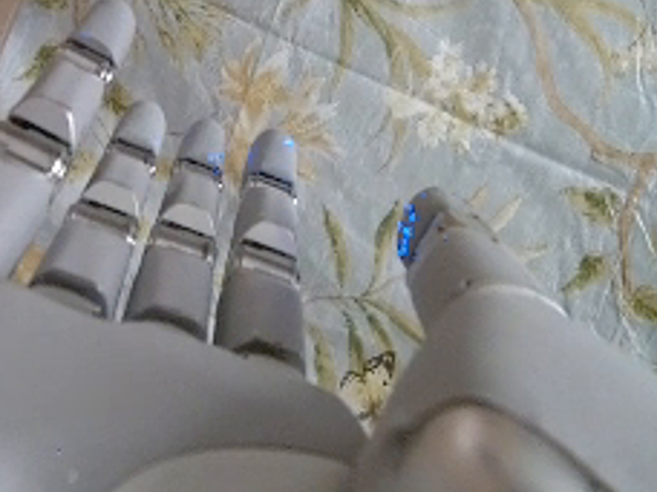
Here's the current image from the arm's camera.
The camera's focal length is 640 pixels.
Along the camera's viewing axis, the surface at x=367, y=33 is 47.2cm out.
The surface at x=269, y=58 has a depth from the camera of 46.1cm.
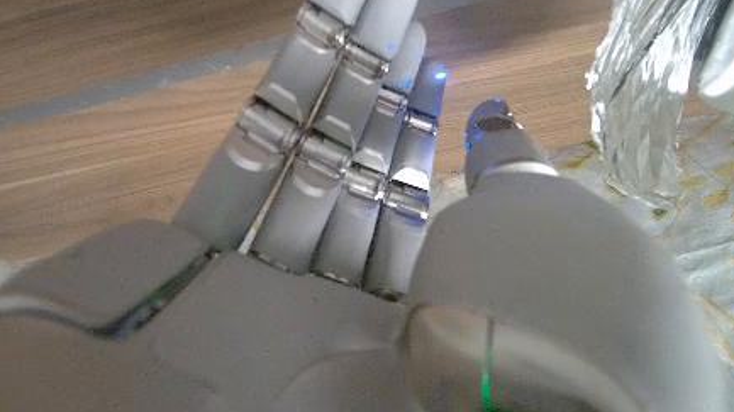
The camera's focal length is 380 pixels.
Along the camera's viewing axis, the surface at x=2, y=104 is 30.2cm out.
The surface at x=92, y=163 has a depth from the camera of 38.3cm.
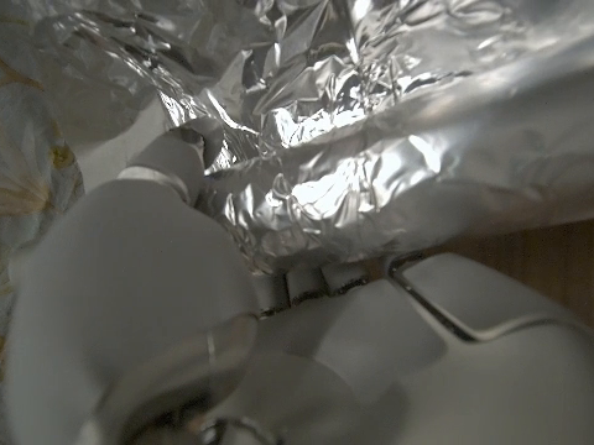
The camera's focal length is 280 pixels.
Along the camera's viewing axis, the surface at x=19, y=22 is 32.2cm out.
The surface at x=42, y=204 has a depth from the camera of 32.0cm.
